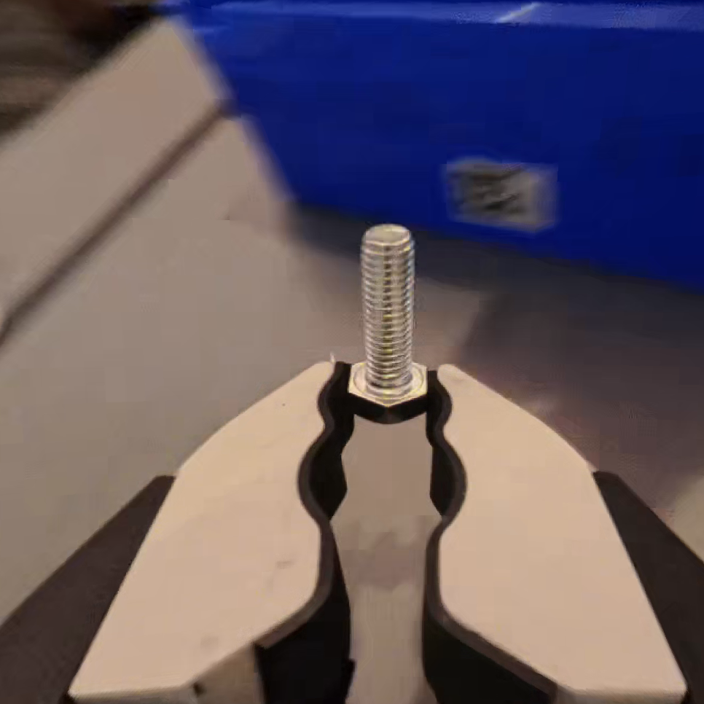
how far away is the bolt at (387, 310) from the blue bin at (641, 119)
126 millimetres
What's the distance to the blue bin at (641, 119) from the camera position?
181 millimetres
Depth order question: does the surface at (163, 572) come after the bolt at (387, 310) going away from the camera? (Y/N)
N
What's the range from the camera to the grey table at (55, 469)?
257 millimetres
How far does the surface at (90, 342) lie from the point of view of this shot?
306 millimetres
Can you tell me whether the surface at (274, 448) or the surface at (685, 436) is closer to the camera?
The surface at (274, 448)
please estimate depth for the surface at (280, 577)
75 millimetres
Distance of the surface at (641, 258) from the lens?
225 millimetres
